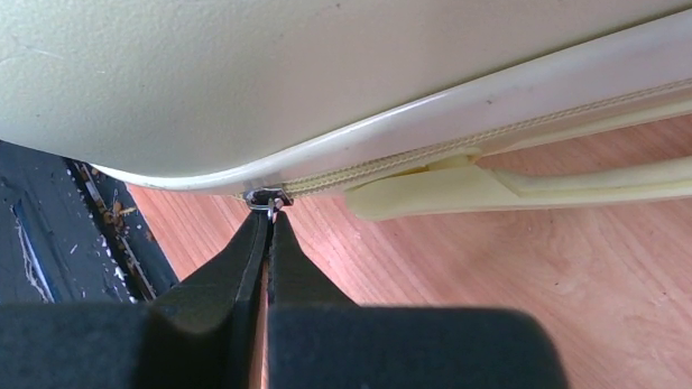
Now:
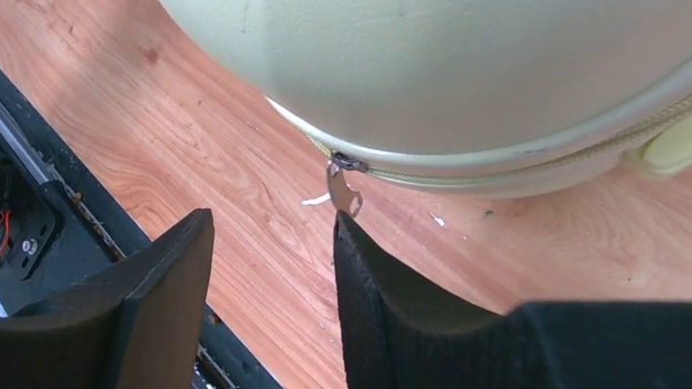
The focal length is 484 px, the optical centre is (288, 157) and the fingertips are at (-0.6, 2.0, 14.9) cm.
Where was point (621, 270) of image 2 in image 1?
[551, 273]
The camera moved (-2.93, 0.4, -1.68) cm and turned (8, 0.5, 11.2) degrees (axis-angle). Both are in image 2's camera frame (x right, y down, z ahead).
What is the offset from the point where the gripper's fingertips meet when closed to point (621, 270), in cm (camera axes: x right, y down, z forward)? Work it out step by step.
In image 1: (551, 273)
Lens distortion: small
Without the rotation = (551, 273) rotated by (-8, -0.5, -11.2) degrees = (580, 290)
Disparity in x = 580 − 621 = -41 px
Pixels from centre = 580 − 288 = 292 px
Depth = (focal length × move right − pixels from centre × move ahead) ÷ disparity = (484 × (-2.93) − 292 × (-1.68)) ÷ (-41) = (-1418.12 − (-490.56)) ÷ (-41) = -927.56 ÷ (-41) = 22.6 cm
Right of the camera ≈ 15.8 cm
Down from the camera ≈ 5.4 cm
From the fingertips = (right, down, depth) − fingertips = (15.8, 5.4, 22.6) − (-0.6, 2.0, 14.9) = (16.4, 3.4, 7.7) cm
Would closing now pinch that exact spot? no
